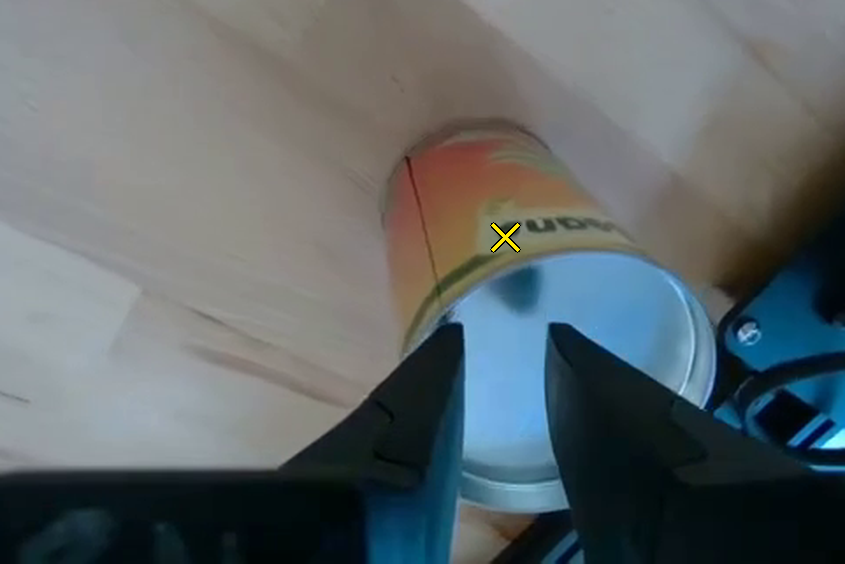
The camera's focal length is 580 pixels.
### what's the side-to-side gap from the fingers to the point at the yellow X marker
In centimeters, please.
0.2 centimetres to the left

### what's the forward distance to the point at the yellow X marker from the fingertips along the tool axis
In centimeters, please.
~1.3 centimetres

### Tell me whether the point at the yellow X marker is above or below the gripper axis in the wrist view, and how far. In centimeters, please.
1.6 centimetres up

